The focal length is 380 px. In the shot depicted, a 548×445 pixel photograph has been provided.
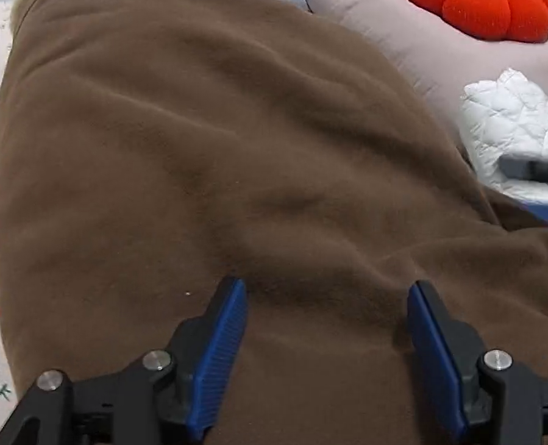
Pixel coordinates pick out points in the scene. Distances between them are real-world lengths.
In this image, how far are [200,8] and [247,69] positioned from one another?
0.057m

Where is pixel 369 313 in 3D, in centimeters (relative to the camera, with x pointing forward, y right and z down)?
(11.7, 3.1, 3.0)

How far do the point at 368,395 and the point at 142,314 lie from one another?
7.3cm

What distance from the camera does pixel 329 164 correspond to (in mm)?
144

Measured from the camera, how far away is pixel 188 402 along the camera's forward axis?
0.070 m

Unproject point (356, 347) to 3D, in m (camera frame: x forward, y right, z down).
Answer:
(0.113, 0.025, 0.040)

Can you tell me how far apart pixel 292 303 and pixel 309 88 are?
9.1 centimetres

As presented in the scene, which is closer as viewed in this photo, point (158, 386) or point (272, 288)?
point (158, 386)

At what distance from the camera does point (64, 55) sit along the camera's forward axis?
0.149 meters

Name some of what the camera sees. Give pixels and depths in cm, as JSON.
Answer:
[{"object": "large brown garment", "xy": [222, 152], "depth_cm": 13.5}]

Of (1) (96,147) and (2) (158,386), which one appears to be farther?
(1) (96,147)

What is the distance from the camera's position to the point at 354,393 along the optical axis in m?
0.102

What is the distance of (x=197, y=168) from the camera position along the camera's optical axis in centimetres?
13.2

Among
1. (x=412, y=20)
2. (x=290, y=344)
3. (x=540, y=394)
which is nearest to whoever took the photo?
(x=540, y=394)

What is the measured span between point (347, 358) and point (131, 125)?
11.3 centimetres

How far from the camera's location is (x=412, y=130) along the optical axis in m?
0.149

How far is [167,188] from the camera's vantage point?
129mm

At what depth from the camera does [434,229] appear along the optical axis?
0.140 metres
